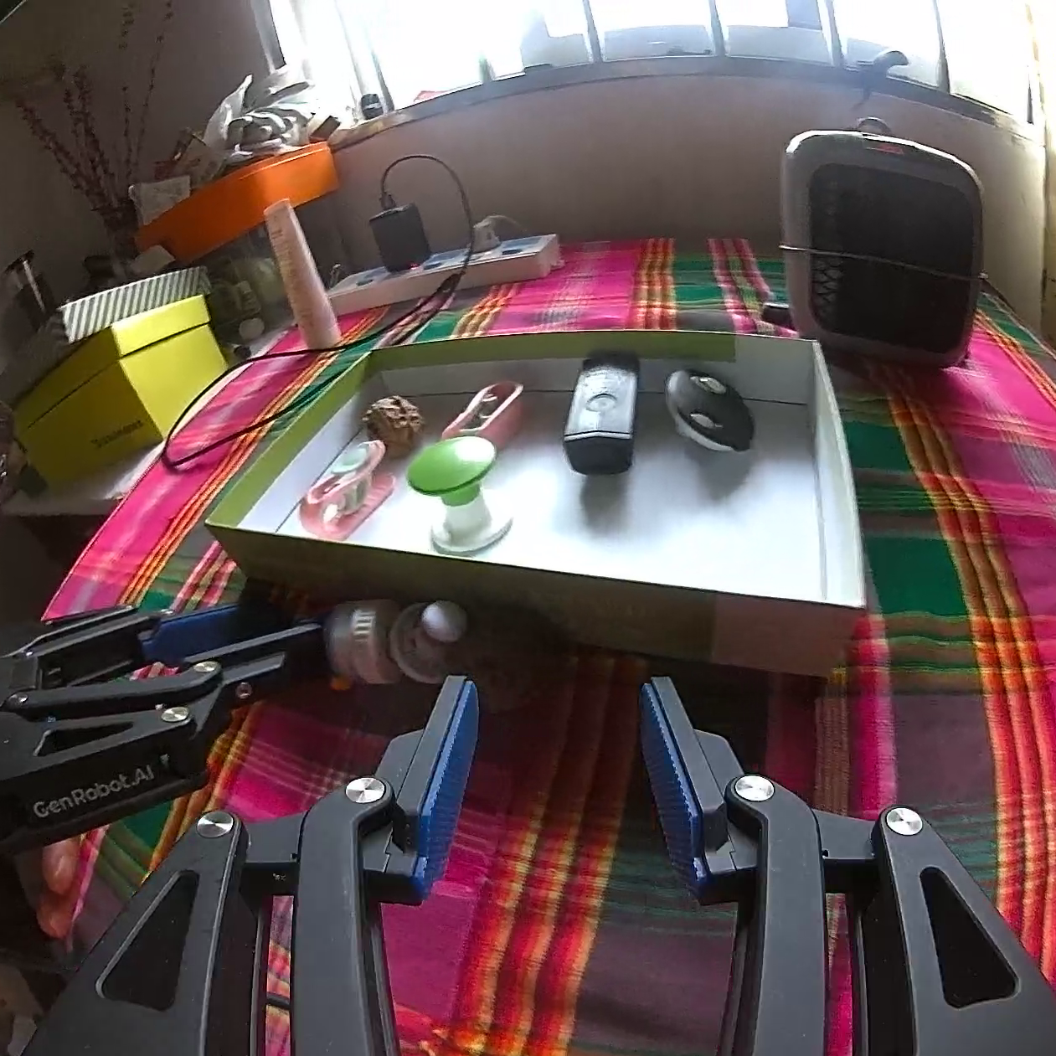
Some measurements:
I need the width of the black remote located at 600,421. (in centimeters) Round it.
roughly 3 cm

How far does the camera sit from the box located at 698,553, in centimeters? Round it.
17 cm, roughly.

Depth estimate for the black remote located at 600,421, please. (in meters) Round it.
It's 0.20 m away.

